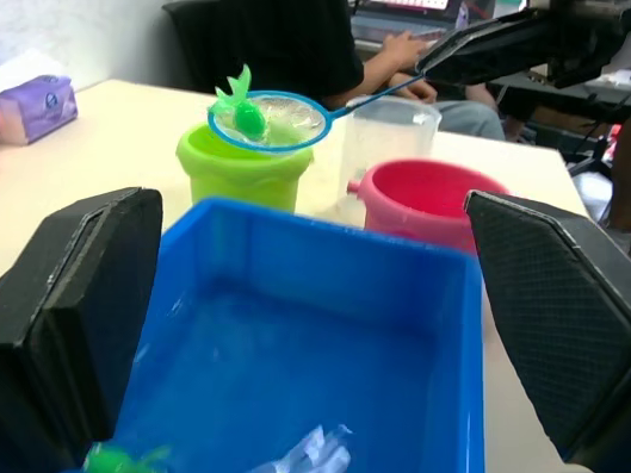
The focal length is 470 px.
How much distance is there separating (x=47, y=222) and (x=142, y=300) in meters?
0.021

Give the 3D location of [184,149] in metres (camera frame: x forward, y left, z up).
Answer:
(0.378, 0.107, 0.071)

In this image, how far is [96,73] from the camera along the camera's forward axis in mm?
858

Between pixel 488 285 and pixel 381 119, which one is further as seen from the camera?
pixel 381 119

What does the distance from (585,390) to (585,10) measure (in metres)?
0.241

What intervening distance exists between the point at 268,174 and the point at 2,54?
59.0 cm

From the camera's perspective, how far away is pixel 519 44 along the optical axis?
26.0 centimetres

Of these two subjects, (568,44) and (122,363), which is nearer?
(122,363)

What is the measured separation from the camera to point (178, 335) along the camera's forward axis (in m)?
0.317

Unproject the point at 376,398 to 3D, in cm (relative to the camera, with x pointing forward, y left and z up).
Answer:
(29.1, -3.6, -9.8)

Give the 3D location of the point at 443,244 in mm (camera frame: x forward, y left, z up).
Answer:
(331, -87, -5)

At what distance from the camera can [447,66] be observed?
26.0cm

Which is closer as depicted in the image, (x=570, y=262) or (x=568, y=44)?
(x=570, y=262)

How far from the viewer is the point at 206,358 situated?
306mm

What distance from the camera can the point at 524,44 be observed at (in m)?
0.261

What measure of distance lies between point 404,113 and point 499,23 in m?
0.238

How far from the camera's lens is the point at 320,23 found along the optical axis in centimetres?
98.3

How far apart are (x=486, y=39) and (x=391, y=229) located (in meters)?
0.137

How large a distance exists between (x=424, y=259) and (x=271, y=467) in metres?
0.154

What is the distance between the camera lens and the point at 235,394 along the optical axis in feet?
0.932

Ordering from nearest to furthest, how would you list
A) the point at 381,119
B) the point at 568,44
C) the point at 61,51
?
the point at 568,44 < the point at 381,119 < the point at 61,51

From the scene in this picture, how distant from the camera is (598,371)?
6.5cm

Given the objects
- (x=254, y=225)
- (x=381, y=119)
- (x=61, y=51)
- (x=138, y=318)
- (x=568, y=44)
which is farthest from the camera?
(x=61, y=51)
